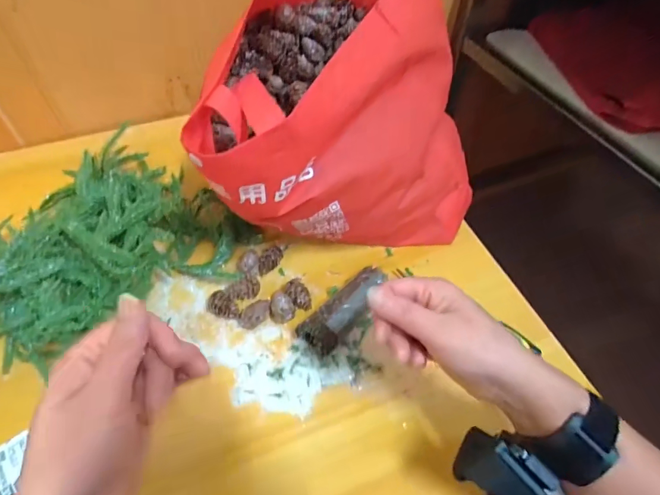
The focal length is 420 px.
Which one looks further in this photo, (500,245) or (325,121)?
(500,245)

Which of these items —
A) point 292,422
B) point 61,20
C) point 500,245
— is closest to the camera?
point 292,422

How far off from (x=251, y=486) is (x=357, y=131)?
31.8 centimetres

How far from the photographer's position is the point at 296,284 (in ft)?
1.412

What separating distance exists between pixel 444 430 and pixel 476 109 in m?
0.585

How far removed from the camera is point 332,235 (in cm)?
44.5

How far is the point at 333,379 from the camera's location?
15.24 inches

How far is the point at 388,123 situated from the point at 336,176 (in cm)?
7.5

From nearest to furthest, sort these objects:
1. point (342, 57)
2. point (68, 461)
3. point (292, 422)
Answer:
point (68, 461) → point (342, 57) → point (292, 422)

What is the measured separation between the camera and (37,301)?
35.9 centimetres

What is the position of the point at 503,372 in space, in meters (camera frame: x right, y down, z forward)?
(0.109, 0.079, 0.262)

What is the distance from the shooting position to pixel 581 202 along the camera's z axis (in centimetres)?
62.8

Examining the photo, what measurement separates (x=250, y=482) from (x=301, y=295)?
17.2 cm

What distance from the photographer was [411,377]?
395 millimetres

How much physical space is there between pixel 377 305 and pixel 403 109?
0.745ft

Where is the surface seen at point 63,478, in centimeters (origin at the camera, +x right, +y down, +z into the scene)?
(-11.8, 10.3, 18.5)

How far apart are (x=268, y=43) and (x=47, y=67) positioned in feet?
1.008

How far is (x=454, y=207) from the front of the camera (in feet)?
1.601

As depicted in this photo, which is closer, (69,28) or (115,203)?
(115,203)

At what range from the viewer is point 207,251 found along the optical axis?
0.480 m

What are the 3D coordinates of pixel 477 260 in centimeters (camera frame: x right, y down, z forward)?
(17.1, 1.5, 48.3)

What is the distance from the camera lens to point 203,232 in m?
0.490

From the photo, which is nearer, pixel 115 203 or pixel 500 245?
pixel 115 203
